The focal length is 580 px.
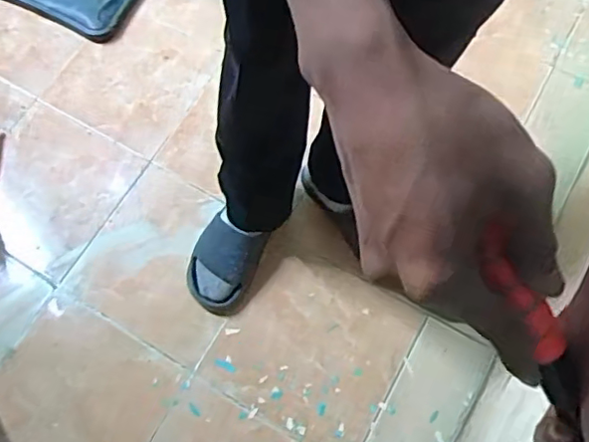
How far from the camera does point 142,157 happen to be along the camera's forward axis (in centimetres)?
112.3

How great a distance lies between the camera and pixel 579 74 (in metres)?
1.255

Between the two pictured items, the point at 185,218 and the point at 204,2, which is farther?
the point at 204,2

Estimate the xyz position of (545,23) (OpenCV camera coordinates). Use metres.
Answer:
(0.519, -0.413, 1.280)

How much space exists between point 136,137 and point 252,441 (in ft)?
1.998

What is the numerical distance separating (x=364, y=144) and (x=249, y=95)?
1.486 ft

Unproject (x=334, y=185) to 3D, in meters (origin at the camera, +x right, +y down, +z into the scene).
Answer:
(0.068, -0.061, 1.021)

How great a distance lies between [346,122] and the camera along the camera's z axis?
0.240 meters

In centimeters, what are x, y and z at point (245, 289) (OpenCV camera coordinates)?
(-8.9, 12.1, 103.5)

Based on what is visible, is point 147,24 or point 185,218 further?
point 147,24

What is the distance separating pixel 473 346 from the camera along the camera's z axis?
3.346 ft

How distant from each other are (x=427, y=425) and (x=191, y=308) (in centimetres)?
43.6

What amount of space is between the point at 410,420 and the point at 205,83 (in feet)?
2.463

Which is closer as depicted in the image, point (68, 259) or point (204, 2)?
point (68, 259)

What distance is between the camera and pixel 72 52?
4.004 feet

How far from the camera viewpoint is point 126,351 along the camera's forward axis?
0.983m

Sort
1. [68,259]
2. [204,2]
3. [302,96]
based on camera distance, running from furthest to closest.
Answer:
[204,2]
[68,259]
[302,96]

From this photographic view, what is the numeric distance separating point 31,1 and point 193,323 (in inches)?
31.35

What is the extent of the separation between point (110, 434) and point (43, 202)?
444 mm

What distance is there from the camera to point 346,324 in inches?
40.79

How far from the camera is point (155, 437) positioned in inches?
36.96

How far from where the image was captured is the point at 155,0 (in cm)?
127.5

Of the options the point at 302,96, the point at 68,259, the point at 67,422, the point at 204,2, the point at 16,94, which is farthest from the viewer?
the point at 204,2
